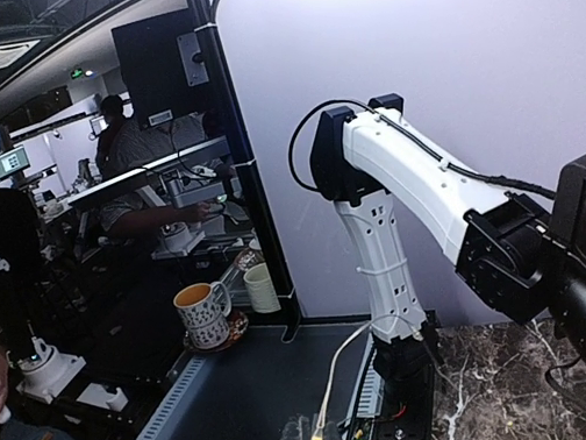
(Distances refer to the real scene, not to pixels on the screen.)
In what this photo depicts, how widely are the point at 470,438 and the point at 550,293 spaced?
360 mm

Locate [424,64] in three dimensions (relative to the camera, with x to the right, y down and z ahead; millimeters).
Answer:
(203, -243, 565)

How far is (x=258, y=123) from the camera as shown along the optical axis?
0.69 meters

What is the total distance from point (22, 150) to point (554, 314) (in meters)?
3.69

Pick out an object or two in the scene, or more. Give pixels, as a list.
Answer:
- thin pale wire (328, 389)

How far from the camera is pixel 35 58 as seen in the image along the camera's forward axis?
142.66 inches

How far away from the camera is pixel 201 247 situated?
1319 mm

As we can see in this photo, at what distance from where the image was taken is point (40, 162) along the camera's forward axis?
10.244 ft

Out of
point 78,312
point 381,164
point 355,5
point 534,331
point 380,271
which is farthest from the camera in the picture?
point 78,312

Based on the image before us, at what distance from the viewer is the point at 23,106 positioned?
12.264 feet

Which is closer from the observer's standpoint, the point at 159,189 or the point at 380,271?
the point at 380,271

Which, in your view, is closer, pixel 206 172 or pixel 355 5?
pixel 355 5

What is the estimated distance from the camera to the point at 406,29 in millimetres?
550

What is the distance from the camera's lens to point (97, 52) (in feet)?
12.03

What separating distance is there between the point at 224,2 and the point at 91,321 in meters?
3.02

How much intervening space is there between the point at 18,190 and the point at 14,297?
97.74 inches

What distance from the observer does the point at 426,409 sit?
527 millimetres

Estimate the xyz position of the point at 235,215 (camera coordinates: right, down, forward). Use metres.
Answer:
(-0.214, -0.016, 1.474)
